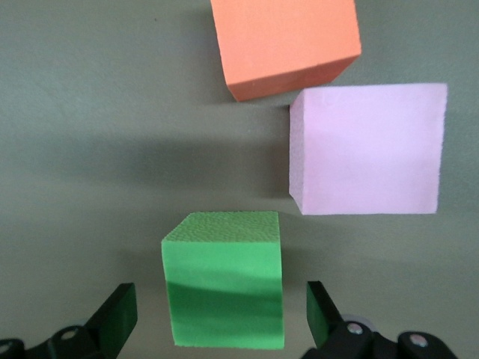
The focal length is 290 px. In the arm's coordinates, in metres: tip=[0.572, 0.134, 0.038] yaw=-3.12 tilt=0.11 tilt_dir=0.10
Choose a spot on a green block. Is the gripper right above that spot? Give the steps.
Green block: pixel (224, 289)
Where the gripper would land: (222, 286)
Gap right in the image ≈ 0.005 m
Gap up in the image ≈ 0.011 m
Image right, in the arm's axes = (cos(yaw), sin(yaw)) = (cos(-3.12), sin(-3.12)) = (-1.000, -0.022)
Image up, in the arm's axes = (-sin(yaw), cos(yaw)) = (0.022, -1.000)
Move = gap right × image right + gap up × image up = 0.005 × (-1.000, -0.022) + 0.011 × (0.022, -1.000) = (-0.005, -0.011) m
New position = tip + move = (0.572, 0.134) + (-0.005, -0.011) = (0.567, 0.123) m
Length of the move = √((-0.005)² + (-0.011)²) = 0.012 m
Lined up (within 0.02 m)? 0.012 < 0.02, so yes
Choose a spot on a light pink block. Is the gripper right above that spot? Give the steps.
Light pink block: pixel (367, 149)
Where the gripper would land: (222, 286)
Gap right in the image ≈ 0.072 m
Gap up in the image ≈ 0.076 m
Image right, in the arm's axes = (cos(yaw), sin(yaw)) = (cos(-3.12), sin(-3.12)) = (-1.000, -0.022)
Image up, in the arm's axes = (-sin(yaw), cos(yaw)) = (0.022, -1.000)
Move = gap right × image right + gap up × image up = 0.072 × (-1.000, -0.022) + 0.076 × (0.022, -1.000) = (-0.070, -0.078) m
New position = tip + move = (0.572, 0.134) + (-0.070, -0.078) = (0.502, 0.056) m
Length of the move = √((-0.070)² + (-0.078)²) = 0.105 m
Lined up (within 0.02 m)? 0.105 ≥ 0.02, so no
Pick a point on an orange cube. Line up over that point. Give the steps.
Orange cube: pixel (284, 42)
Where the gripper would land: (222, 286)
Gap right in the image ≈ 0.034 m
Gap up in the image ≈ 0.124 m
Image right, in the arm's axes = (cos(yaw), sin(yaw)) = (cos(-3.12), sin(-3.12)) = (-1.000, -0.022)
Image up, in the arm's axes = (-sin(yaw), cos(yaw)) = (0.022, -1.000)
Move = gap right × image right + gap up × image up = 0.034 × (-1.000, -0.022) + 0.124 × (0.022, -1.000) = (-0.031, -0.125) m
New position = tip + move = (0.572, 0.134) + (-0.031, -0.125) = (0.541, 0.009) m
Length of the move = √((-0.031)² + (-0.125)²) = 0.129 m
Lined up to begin with (within 0.02 m)? 0.129 ≥ 0.02, so no
